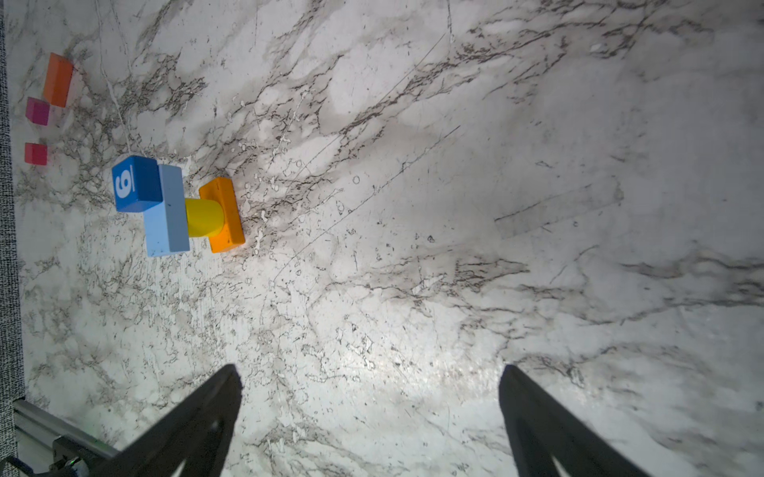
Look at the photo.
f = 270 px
Prompt: I need to know whether the wood block tower at pixel column 165, row 223 is less than 7 cm from the hand's fingertips.
Response: no

